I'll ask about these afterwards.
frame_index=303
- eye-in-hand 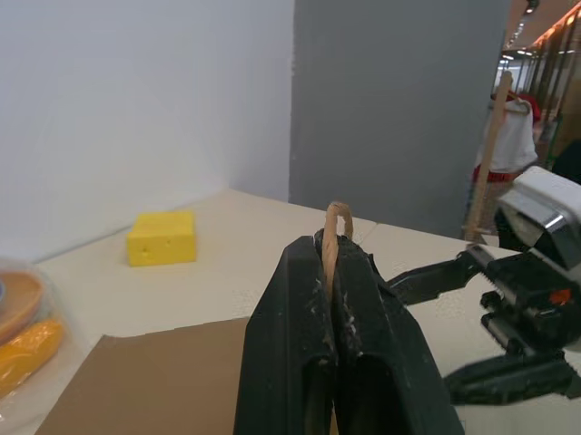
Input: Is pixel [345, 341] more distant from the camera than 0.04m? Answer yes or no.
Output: yes
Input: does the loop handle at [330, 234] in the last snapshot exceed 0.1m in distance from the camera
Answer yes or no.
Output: no
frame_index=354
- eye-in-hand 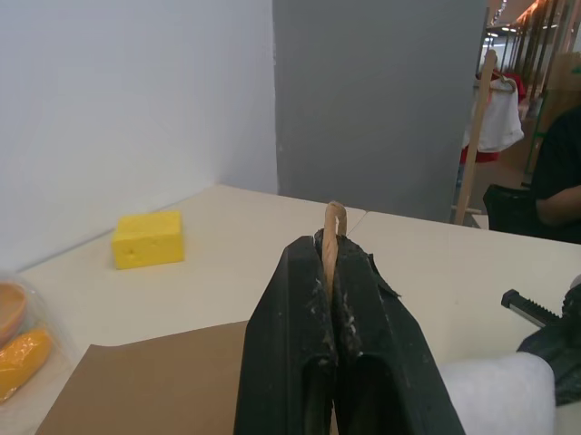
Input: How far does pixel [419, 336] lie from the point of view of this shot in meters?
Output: 0.063m
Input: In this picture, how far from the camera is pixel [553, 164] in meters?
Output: 0.902m
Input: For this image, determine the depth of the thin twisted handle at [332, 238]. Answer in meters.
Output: 0.083m
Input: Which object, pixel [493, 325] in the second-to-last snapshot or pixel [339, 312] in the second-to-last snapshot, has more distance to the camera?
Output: pixel [493, 325] in the second-to-last snapshot
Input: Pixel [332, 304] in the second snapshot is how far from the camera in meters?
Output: 0.069m
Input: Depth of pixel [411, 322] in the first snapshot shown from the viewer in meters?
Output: 0.063m
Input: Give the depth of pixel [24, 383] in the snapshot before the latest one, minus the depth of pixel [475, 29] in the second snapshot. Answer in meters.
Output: -0.507m
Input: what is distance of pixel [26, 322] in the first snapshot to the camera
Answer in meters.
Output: 0.346m
